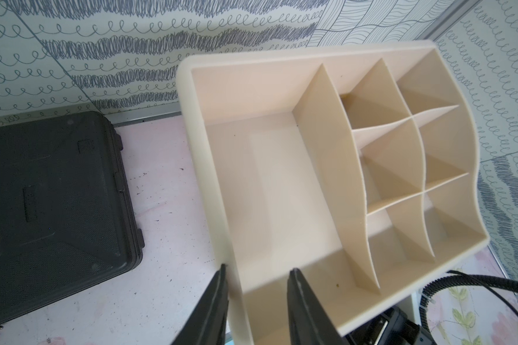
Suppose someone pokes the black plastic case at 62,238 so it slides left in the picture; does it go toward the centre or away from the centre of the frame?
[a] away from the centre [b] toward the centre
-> a
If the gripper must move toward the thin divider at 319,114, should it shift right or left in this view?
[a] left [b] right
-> b
